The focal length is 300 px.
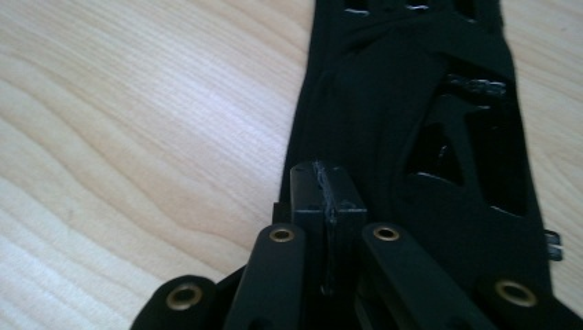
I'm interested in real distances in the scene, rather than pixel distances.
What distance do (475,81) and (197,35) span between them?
135mm

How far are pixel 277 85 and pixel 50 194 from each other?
103 millimetres

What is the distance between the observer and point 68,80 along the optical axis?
5.33 inches

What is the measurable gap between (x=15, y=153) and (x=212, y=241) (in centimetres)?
8.9

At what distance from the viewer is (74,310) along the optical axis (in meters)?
0.100

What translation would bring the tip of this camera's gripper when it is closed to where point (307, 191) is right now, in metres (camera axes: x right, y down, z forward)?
(-0.004, 0.001, -0.029)

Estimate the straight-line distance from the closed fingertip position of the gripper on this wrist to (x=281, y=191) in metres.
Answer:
0.016

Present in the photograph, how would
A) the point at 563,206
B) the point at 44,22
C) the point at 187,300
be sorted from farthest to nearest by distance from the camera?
1. the point at 44,22
2. the point at 563,206
3. the point at 187,300

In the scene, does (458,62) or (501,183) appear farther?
(458,62)

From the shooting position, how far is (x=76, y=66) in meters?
0.138

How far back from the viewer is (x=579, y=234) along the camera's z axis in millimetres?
121

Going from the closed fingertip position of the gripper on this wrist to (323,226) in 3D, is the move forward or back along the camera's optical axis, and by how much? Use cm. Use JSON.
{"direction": "back", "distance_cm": 3.6}

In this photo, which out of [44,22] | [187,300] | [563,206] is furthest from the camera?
[44,22]

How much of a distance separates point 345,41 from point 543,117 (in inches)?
4.03

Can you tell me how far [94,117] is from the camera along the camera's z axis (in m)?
0.129

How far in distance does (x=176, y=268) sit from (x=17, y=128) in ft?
0.302

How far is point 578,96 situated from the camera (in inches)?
5.86

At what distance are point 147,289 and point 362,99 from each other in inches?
4.26

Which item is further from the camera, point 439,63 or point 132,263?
point 439,63

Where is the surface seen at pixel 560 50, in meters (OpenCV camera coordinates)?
(0.145, -0.062, 0.160)

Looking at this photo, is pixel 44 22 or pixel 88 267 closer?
pixel 88 267

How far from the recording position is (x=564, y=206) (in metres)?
0.126

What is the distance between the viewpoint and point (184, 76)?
14.0 cm

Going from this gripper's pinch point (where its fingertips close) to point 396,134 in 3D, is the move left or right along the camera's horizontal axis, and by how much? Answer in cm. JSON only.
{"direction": "right", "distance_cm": 3.2}

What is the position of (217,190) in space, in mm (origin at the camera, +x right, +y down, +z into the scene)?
(-29, 10, 120)

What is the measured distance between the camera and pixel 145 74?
5.47 inches

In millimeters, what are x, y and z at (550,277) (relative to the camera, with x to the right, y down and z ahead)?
(81, 35, 92)
